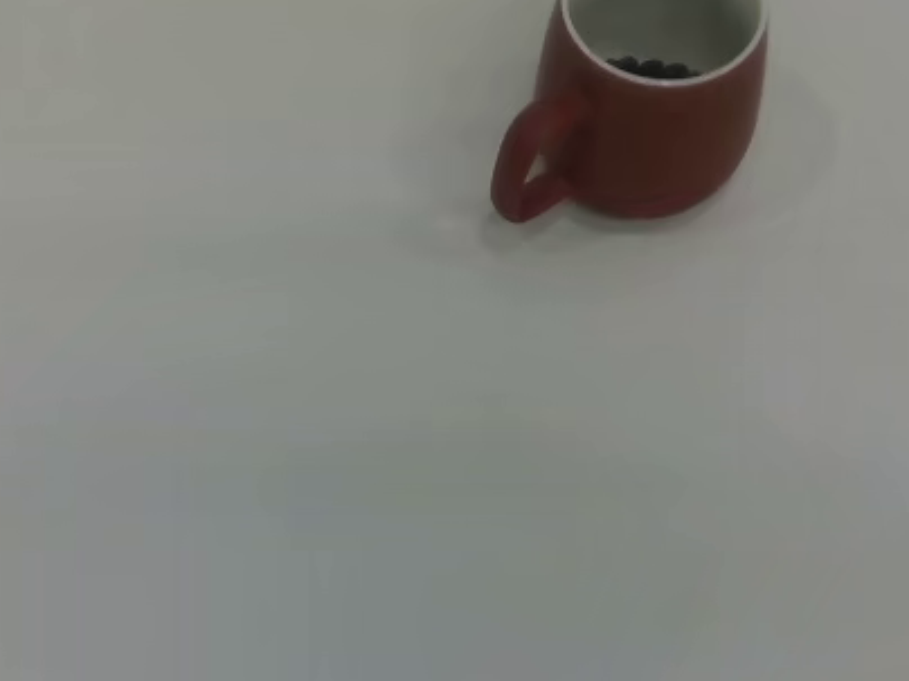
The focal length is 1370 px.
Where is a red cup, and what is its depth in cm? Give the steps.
Pixel: (644, 100)
Endpoints: (534, 98), (761, 98)
Span in pixels = 761 - 534 = 227 px
True span ≈ 8.9 cm
Distance from the camera = focal length * true span / span in pixels = 1370 * 8.9 / 227 = 53.7 cm
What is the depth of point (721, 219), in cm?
58.7
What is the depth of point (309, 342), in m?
0.571
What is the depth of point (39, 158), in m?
0.607
